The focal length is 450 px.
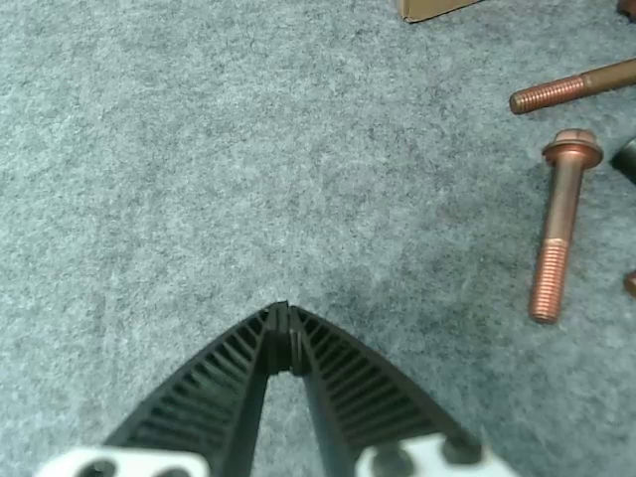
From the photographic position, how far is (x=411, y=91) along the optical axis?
20.5 centimetres

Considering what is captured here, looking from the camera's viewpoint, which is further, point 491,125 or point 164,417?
point 491,125

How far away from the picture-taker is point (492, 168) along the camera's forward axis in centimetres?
18.6

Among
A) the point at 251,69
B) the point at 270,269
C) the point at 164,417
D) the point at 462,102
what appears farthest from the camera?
the point at 251,69

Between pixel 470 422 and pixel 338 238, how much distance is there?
0.08 metres

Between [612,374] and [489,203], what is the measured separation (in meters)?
0.07

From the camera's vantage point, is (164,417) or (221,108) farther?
(221,108)

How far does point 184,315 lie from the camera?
0.574ft

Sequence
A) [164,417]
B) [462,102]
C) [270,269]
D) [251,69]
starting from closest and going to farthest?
1. [164,417]
2. [270,269]
3. [462,102]
4. [251,69]

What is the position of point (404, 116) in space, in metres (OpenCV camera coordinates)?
(0.039, -0.054, 0.200)

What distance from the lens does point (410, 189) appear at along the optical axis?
186 mm

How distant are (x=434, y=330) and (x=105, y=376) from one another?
0.405 feet

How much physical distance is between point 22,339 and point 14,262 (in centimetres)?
3.5

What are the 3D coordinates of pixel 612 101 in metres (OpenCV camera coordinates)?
(0.127, -0.059, 0.192)

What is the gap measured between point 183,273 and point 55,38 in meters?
0.16

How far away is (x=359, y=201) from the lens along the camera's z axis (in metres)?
0.19

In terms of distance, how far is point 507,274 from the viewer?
168 mm

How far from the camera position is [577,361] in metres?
0.15

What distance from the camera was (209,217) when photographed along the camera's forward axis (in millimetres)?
191

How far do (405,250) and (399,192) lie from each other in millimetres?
26

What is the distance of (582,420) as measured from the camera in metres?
0.15

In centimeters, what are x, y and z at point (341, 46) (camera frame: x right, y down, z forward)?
(1.2, -9.4, 22.0)
